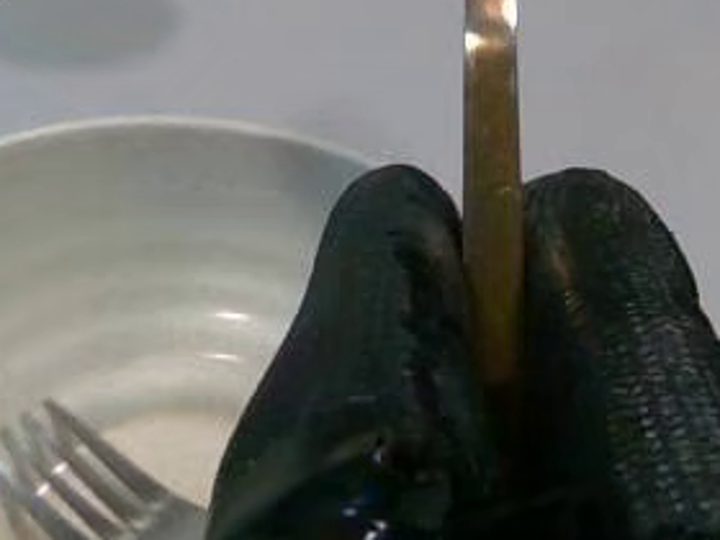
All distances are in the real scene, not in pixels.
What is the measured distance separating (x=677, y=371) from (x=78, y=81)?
0.318m

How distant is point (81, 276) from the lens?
0.241 meters

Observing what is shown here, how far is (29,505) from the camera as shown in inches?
8.71

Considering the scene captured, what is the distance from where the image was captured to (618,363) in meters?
0.069

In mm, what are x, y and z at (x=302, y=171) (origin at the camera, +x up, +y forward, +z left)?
(24, 251, 14)

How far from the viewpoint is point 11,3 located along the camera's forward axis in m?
0.377

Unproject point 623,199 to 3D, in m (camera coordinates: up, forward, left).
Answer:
(0.006, 0.091, -0.023)

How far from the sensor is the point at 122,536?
219mm

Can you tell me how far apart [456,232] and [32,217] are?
161mm

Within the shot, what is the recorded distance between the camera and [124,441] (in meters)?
0.238

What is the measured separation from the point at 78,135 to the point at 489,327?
0.558 feet

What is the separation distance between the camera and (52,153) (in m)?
0.233

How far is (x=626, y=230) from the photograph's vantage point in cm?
8.4

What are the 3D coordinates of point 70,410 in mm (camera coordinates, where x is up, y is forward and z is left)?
(-30, 237, 63)

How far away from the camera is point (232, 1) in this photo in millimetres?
409

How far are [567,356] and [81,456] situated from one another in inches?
7.04
